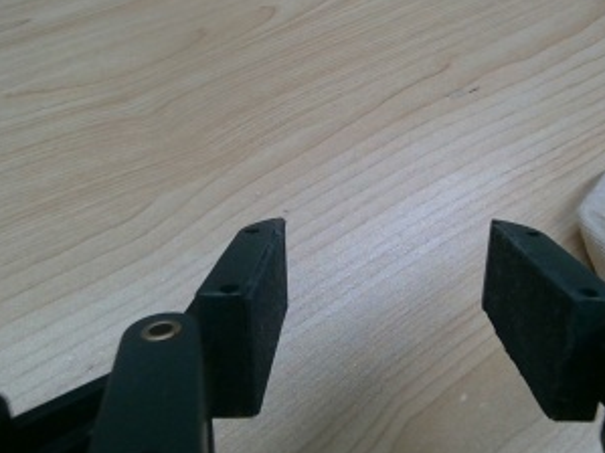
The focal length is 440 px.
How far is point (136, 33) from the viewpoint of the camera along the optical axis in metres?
0.243

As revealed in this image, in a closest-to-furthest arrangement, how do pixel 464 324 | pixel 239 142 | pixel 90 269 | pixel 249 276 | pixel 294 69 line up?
pixel 249 276, pixel 464 324, pixel 90 269, pixel 239 142, pixel 294 69

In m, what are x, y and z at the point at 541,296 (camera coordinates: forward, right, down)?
(0.075, 0.043, 0.013)

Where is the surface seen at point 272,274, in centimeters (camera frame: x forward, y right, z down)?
(9.0, -0.6, 1.0)

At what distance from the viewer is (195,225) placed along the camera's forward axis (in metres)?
0.174

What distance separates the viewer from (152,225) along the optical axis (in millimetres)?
175

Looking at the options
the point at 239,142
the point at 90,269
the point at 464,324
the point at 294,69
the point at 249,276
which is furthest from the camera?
the point at 294,69

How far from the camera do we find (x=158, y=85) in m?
0.219

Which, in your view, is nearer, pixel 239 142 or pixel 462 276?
pixel 462 276

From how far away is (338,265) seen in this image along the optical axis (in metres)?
0.160

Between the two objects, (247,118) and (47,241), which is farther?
(247,118)

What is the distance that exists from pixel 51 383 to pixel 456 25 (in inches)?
9.77

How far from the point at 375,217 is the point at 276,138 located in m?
0.059

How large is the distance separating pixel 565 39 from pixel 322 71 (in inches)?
5.36

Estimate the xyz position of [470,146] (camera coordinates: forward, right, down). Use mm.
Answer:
(188, 74, -35)

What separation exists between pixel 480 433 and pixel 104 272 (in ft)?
0.452

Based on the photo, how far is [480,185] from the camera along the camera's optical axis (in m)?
0.176

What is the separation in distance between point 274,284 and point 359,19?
0.661 feet

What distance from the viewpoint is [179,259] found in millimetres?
166

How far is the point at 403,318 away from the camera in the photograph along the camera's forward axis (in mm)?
148

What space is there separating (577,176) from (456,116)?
59mm

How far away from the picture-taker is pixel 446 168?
18.2 cm

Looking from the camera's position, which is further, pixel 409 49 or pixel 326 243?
pixel 409 49
